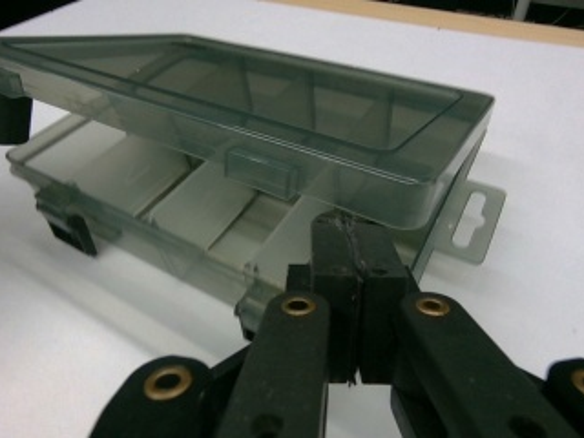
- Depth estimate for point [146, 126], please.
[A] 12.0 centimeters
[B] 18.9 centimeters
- A
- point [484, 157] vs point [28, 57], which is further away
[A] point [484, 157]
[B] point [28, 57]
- A
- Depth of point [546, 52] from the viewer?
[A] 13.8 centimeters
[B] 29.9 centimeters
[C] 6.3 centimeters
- B
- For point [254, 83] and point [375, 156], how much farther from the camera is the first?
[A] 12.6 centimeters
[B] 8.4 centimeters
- A
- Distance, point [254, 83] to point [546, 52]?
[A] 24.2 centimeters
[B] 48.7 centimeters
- A
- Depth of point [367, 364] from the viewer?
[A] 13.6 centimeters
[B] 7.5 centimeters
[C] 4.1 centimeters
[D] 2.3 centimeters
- B
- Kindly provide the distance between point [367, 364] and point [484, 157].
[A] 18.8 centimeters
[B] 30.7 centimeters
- A
